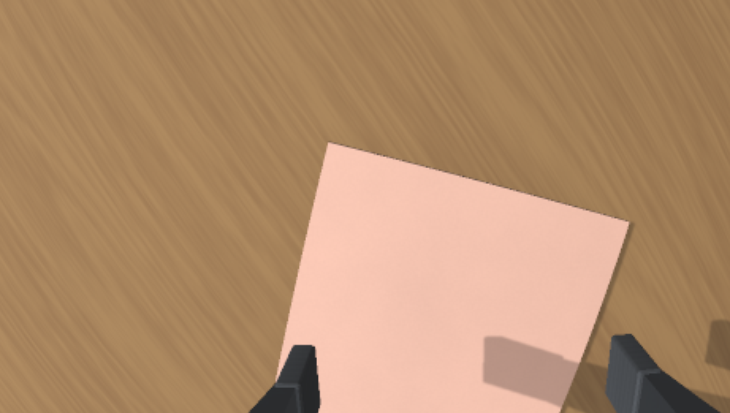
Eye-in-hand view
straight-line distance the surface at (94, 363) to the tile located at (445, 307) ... 12.3 cm
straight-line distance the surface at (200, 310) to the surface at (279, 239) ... 3.6 cm
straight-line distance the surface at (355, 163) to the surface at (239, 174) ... 3.5 cm
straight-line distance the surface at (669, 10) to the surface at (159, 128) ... 15.8 cm
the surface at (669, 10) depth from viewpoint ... 15.2 cm
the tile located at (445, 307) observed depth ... 17.1 cm
